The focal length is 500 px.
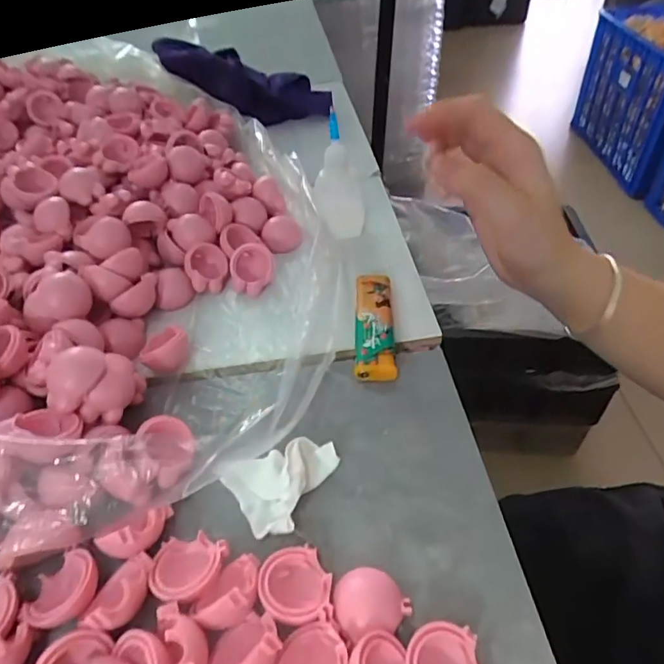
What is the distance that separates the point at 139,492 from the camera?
0.743 feet

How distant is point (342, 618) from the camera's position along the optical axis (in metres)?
0.195

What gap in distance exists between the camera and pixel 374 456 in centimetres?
24.9

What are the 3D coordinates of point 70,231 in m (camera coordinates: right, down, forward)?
(-0.175, -0.067, 0.331)

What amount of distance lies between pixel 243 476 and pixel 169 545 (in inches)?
1.75

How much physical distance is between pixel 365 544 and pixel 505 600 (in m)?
0.060

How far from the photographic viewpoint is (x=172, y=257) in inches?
13.42

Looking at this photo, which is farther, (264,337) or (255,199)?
(255,199)

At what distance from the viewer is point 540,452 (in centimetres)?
105.6

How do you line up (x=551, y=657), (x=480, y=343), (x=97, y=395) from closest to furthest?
(x=551, y=657), (x=97, y=395), (x=480, y=343)

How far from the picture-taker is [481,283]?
83.3 cm

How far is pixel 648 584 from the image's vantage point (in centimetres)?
33.6

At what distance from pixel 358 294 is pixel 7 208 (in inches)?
10.42

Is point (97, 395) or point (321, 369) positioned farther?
point (321, 369)

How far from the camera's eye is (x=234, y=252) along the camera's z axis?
0.331m

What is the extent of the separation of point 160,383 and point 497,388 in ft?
2.582

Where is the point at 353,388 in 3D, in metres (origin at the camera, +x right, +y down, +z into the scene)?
(0.012, 0.032, 0.279)

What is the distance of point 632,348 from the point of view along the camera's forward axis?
1.118 feet

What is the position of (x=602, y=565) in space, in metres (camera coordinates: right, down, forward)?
(0.192, 0.166, 0.352)

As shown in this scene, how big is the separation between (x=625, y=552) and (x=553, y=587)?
0.059 meters

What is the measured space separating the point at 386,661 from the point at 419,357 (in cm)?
15.6

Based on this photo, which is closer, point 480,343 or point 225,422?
point 225,422

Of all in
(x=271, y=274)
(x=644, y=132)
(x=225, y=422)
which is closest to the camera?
(x=225, y=422)
